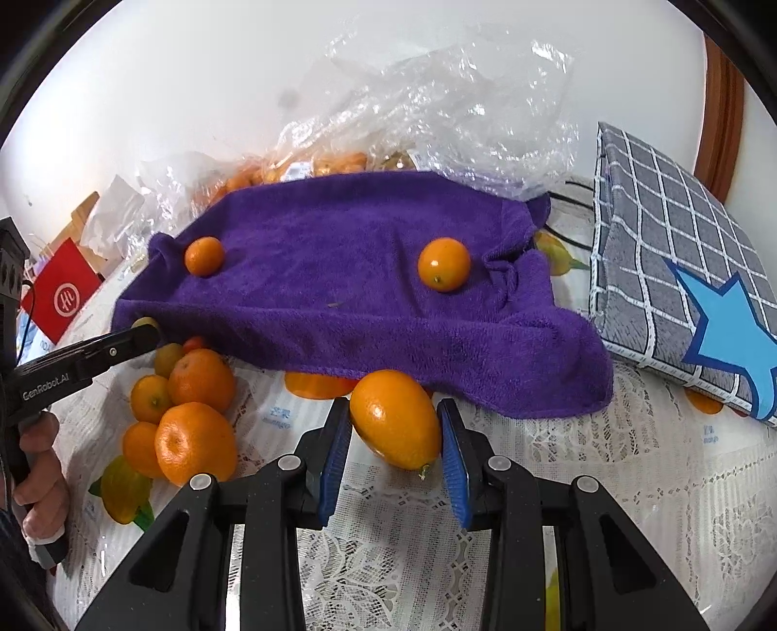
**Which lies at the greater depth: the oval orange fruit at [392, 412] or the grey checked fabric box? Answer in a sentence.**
The grey checked fabric box is farther.

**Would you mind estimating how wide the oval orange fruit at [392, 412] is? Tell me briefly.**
Around 4.0 centimeters across.

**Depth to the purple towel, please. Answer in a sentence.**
It's about 20.3 centimeters away.

